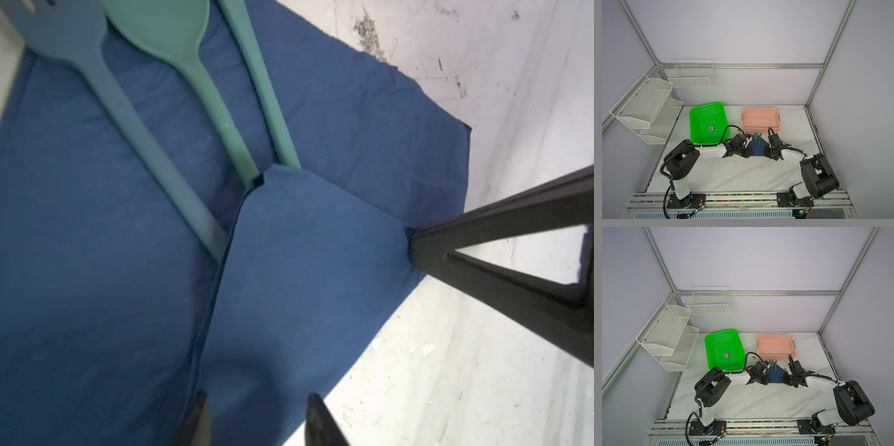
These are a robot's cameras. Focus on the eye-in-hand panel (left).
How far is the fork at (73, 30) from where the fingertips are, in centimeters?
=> 12.0
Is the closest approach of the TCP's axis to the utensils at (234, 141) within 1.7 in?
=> No.
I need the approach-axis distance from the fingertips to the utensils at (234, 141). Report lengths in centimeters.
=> 4.5
